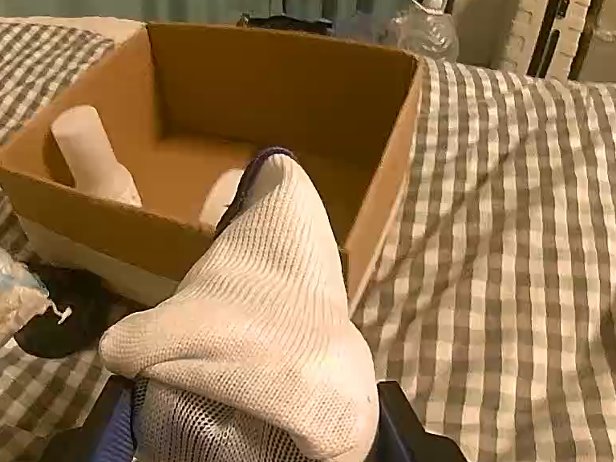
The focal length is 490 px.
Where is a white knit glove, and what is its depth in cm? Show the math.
Position in the image: (263, 330)
Endpoints: (134, 395), (353, 324)
Size in pixels = sqrt((353 - 134)^2 + (395 - 324)^2) = 230 px
Real size: about 5.3 cm
Depth = focal length * real size / size in pixels = 490 * 5.3 / 230 = 11.3 cm
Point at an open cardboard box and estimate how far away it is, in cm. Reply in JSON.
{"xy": [94, 202], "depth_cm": 23.7}
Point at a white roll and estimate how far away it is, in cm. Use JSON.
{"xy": [94, 155], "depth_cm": 30.0}
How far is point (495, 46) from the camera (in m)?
1.71
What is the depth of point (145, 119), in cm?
38.9
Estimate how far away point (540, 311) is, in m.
0.24
